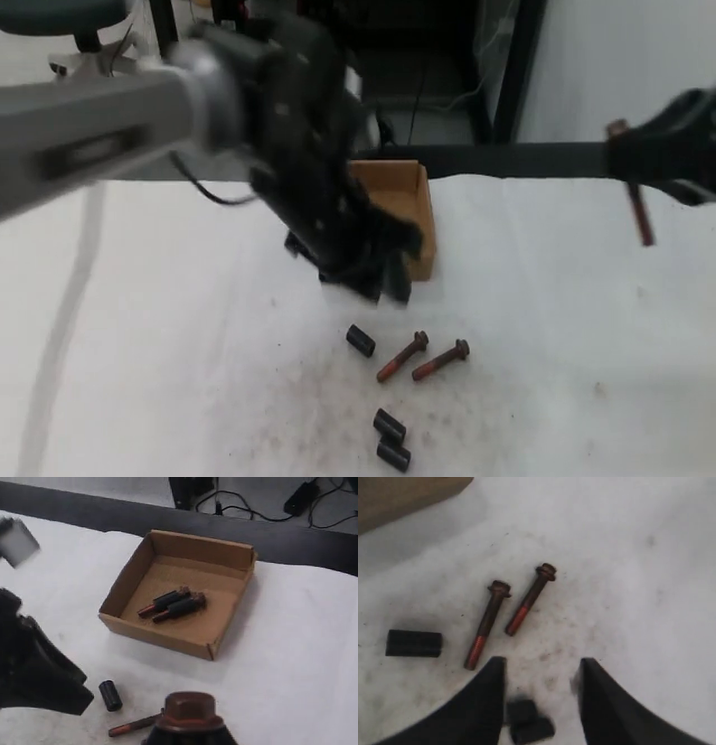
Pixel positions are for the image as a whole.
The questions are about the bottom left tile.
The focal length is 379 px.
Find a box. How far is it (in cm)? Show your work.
Pixel: (229, 554)
Opposite edges: (121, 571), (238, 605)
Span in pixels = √((238 − 121)² + (605 − 571)²) = 122 px
True span ≈ 16.3 cm
Depth = focal length × true span / span in pixels = 379 × 16.3 / 122 = 50.6 cm
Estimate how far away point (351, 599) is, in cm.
46.7
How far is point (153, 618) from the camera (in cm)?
49.2
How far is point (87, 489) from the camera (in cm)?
184.0
